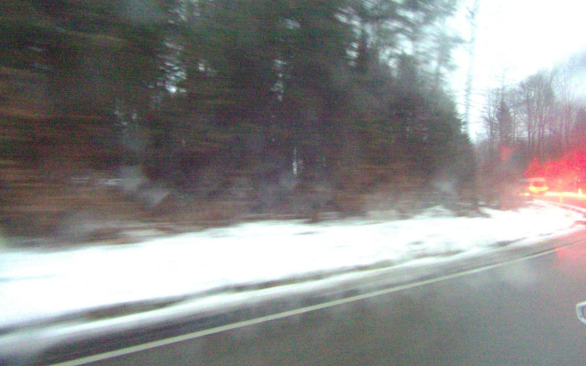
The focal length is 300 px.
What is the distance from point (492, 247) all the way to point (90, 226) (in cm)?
927

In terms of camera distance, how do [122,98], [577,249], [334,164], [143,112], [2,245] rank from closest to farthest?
1. [2,245]
2. [577,249]
3. [122,98]
4. [143,112]
5. [334,164]

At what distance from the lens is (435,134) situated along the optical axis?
1613 centimetres

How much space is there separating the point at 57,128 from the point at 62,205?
4.20m

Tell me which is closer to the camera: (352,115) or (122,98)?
(122,98)

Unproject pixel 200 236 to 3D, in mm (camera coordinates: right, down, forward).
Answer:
(-2195, 1223, 7249)

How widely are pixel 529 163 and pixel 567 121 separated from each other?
16.8 metres

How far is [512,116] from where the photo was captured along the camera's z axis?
3070 cm

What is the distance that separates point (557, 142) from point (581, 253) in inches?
3044

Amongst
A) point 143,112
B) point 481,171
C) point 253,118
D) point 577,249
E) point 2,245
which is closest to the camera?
point 2,245

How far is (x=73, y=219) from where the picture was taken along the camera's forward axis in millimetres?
7203

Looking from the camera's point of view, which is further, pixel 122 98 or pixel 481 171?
pixel 481 171

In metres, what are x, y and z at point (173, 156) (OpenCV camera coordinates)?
(-7.55, -1.59, 19.30)

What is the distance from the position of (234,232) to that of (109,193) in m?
4.45

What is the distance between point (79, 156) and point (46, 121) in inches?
65.6

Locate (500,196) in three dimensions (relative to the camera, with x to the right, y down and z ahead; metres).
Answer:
(14.07, 0.85, 20.44)

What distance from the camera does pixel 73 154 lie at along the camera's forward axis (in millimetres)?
9306

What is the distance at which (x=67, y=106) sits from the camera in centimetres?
1052

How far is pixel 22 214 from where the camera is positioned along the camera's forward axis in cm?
727

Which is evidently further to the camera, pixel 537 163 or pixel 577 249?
pixel 537 163

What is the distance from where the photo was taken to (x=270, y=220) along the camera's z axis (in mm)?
8845

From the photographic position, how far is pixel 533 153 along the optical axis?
57.4 m

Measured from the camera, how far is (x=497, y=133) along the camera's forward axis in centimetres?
3297
